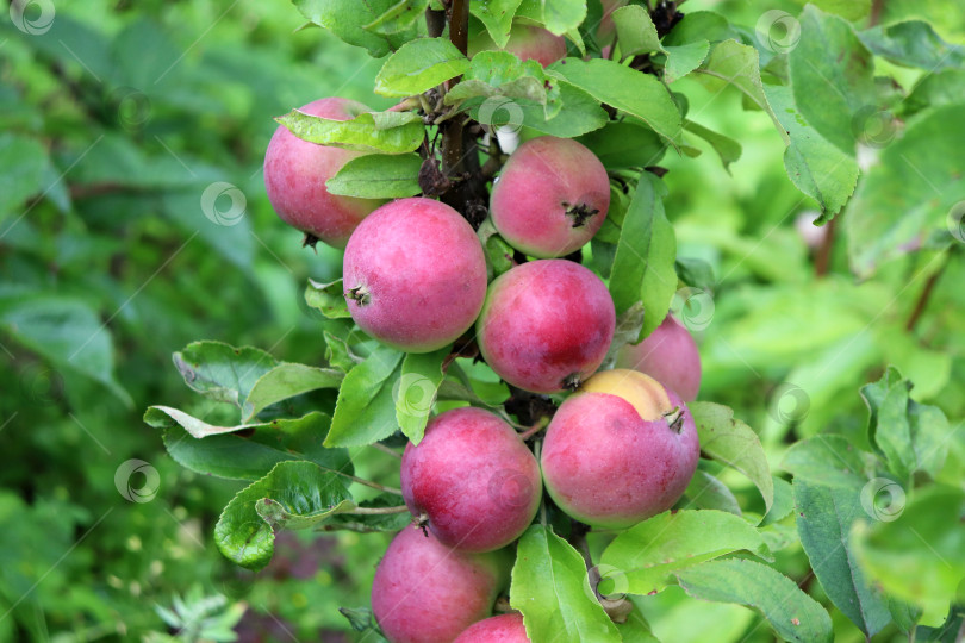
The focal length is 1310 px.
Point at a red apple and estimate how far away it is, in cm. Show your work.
Location: (415, 275)
Endpoints: (410, 199), (418, 351)
Apparent span = √((418 - 410)² + (351 - 199)²) = 152 px
Actual span ≈ 5.8 cm
Distance from the camera = focal length × actual span / apparent span = 1310 × 5.8 / 152 = 50.0 cm
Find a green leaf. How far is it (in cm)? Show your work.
Location: (253, 448)
Endpoints: (165, 445), (346, 450)
Apparent span = √((346 - 165)² + (450 - 445)²) = 181 px
Actual span ≈ 7.8 cm
Distance from the camera = focal length × actual span / apparent span = 1310 × 7.8 / 181 = 56.5 cm
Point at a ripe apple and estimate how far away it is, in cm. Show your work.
Location: (620, 450)
Endpoints: (561, 509), (676, 394)
Apparent span = √((676 - 561)² + (509 - 394)²) = 163 px
Actual span ≈ 6.3 cm
Distance from the camera = focal length × actual span / apparent span = 1310 × 6.3 / 163 = 50.6 cm
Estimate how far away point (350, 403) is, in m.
0.53
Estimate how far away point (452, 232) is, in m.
0.50
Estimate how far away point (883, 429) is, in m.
0.56
